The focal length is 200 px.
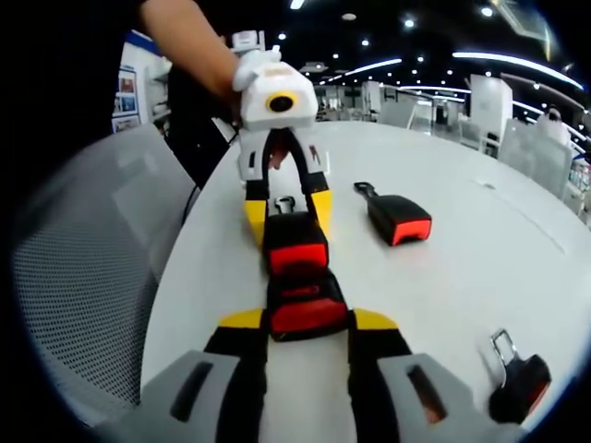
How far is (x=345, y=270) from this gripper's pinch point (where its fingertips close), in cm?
5.4

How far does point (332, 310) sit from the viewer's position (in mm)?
104

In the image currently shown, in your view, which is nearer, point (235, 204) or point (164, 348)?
point (164, 348)

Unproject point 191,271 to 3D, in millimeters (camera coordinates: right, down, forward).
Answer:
(-113, 47, 172)

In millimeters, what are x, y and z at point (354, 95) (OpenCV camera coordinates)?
(1631, -4085, 4963)

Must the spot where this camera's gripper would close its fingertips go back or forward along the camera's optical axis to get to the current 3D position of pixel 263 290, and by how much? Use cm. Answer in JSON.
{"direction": "forward", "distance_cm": 2.6}

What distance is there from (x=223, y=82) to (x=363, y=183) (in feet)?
0.835

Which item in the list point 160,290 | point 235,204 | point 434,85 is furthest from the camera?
point 434,85

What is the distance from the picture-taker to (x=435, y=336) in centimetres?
9.6

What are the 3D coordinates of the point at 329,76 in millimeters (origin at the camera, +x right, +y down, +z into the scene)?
(847, -4679, 4731)

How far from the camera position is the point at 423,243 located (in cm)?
17.7

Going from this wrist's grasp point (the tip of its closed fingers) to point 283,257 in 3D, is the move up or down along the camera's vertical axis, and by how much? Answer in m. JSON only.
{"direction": "up", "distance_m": 0.039}

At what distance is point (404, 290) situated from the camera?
5.32 inches

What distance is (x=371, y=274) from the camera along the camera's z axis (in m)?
0.154

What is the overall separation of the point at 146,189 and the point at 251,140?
0.184 meters

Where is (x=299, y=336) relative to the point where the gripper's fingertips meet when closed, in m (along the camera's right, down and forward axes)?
(-0.005, 0.004, -0.023)

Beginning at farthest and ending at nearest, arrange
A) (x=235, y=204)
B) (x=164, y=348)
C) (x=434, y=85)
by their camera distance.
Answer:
(x=434, y=85), (x=235, y=204), (x=164, y=348)

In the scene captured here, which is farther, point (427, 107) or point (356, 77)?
point (356, 77)

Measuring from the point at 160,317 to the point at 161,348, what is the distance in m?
0.032

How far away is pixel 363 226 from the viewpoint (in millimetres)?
211

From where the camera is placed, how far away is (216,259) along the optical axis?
18.6cm

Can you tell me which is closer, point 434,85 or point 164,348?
point 164,348

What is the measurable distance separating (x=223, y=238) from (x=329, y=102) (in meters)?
6.389

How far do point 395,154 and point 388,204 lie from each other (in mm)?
373

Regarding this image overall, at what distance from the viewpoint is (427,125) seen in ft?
13.885

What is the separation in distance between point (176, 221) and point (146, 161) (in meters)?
0.117

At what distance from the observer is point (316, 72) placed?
15.211 ft
